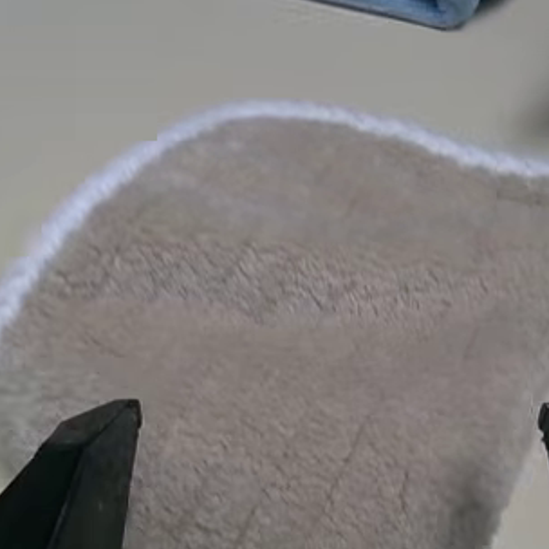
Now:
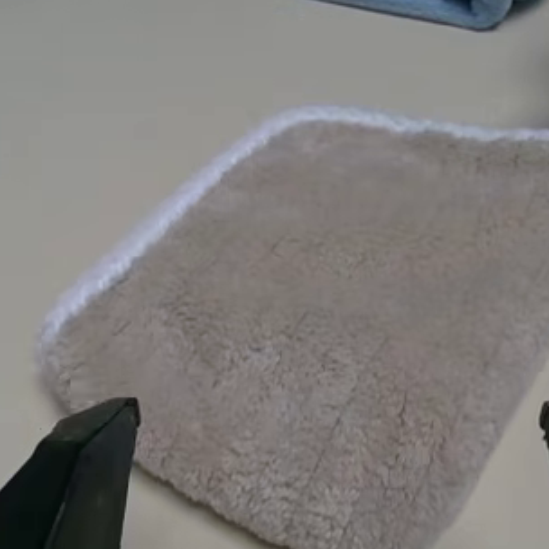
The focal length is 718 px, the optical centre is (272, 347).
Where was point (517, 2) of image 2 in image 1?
[484, 0]
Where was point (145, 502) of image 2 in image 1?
out of view
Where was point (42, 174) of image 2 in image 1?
out of view
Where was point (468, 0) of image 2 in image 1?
out of view
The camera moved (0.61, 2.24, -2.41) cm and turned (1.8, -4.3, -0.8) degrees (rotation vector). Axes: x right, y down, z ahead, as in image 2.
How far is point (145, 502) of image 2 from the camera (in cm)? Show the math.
Match in image 1: out of view, so can't triangulate
Estimated depth ≈ 20.7 cm
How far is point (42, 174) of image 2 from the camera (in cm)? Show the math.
Match in image 1: out of view, so can't triangulate
Estimated depth ≈ 32.2 cm
